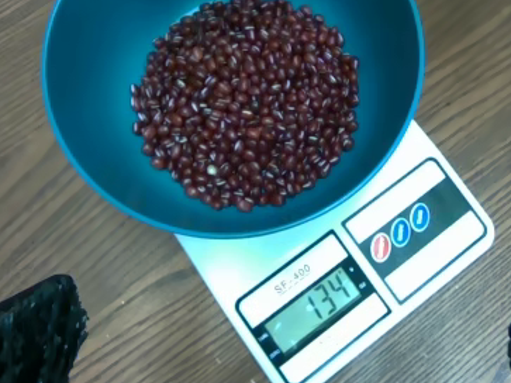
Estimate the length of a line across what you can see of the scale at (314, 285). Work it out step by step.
Physical size ≈ 15.4 cm
Edges: (230, 322), (458, 176)
Apparent size = √((458 − 230)² + (322 − 176)²) = 271 px
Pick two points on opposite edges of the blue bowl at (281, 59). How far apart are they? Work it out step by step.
Physical size ≈ 16.5 cm
Edges: (45, 103), (421, 34)
Apparent size = √((421 − 45)² + (103 − 34)²) = 382 px
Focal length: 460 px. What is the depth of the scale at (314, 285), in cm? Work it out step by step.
Depth = focal length × physical size / apparent size = 460 × 15.4 / 271 = 26.1 cm
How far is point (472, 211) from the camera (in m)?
0.267
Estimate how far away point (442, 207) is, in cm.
26.7
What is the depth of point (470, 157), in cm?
29.4
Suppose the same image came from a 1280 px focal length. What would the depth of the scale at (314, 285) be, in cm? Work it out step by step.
Depth = focal length × physical size / apparent size = 1280 × 15.4 / 271 = 72.7 cm
